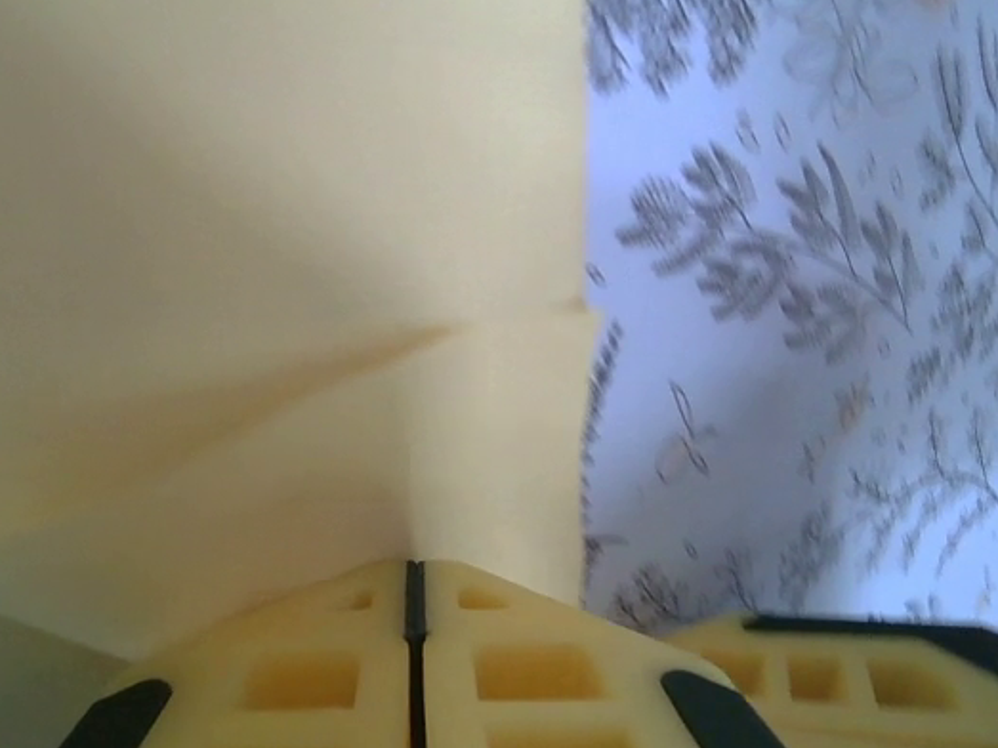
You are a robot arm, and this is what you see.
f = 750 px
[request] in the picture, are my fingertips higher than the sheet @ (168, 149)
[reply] no
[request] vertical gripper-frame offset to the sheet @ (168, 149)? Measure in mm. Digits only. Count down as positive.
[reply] -56
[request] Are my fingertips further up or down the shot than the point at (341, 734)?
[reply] up
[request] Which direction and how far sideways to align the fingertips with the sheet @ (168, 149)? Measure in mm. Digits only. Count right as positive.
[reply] -23
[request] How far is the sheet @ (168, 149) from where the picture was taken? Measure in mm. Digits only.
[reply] 68
